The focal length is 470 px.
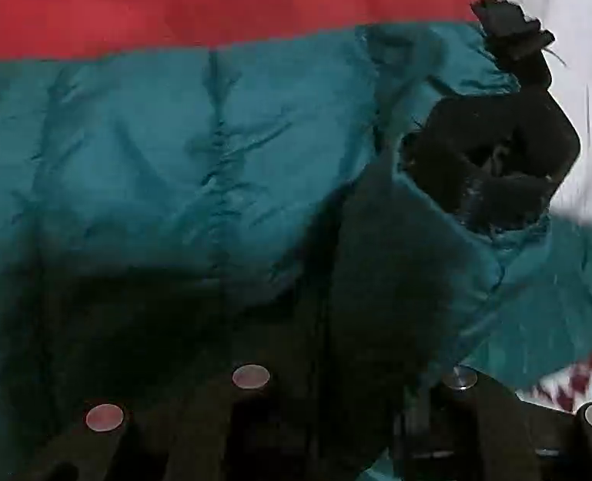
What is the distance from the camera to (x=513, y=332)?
1.146 ft

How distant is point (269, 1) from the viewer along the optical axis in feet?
0.792

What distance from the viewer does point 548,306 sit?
38.6 centimetres

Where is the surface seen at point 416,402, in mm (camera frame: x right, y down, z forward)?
(21, 30, 81)

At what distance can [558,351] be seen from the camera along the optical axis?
38.2 centimetres

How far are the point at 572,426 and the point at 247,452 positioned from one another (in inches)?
2.30

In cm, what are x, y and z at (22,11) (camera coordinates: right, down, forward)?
(-15.1, -11.5, 20.2)

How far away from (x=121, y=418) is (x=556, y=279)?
1.480 feet

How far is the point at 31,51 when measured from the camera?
8.54 inches

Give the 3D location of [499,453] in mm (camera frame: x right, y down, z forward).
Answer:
(30, 34, 64)

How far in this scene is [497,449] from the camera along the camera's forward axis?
0.214 feet

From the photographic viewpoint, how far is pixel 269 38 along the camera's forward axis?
255mm

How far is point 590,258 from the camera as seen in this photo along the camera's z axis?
0.455 meters

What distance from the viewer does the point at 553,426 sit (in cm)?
7.4

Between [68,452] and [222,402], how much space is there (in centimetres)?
2.9
